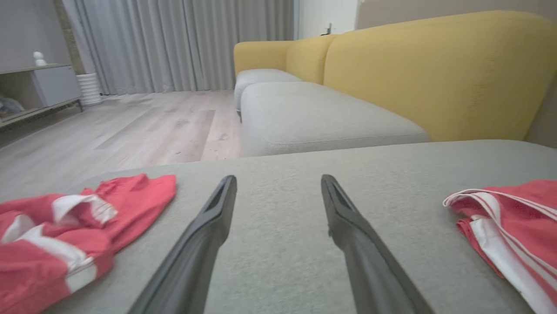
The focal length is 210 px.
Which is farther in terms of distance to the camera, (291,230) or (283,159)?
(283,159)

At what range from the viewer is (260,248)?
0.208 meters

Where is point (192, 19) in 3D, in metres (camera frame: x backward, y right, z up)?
(-2.971, -1.233, 2.095)

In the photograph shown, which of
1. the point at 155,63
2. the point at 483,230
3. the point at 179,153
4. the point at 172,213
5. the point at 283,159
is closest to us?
the point at 483,230

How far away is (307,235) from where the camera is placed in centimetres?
22.0

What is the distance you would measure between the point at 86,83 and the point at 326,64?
9.037ft

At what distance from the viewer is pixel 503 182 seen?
30.1 centimetres

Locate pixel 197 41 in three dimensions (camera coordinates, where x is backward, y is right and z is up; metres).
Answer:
(-3.107, -1.196, 1.852)

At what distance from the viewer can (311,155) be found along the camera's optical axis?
406 mm

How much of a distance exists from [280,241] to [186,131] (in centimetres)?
164.5

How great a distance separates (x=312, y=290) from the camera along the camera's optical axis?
172mm

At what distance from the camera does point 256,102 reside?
0.953 metres

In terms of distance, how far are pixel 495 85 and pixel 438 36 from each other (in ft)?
0.781

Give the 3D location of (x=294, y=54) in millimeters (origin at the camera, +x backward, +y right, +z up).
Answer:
(-2252, 170, 1196)

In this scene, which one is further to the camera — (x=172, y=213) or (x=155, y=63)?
(x=155, y=63)

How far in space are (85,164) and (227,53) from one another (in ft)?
8.933

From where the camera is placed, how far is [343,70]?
4.184 ft

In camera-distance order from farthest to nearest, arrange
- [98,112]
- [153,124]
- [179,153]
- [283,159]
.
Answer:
[98,112], [153,124], [179,153], [283,159]

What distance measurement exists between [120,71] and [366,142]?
12.503 feet

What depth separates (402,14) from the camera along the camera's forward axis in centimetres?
117.3

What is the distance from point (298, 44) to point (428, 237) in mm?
2281

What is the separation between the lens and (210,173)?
0.354 metres

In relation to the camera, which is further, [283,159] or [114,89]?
[114,89]
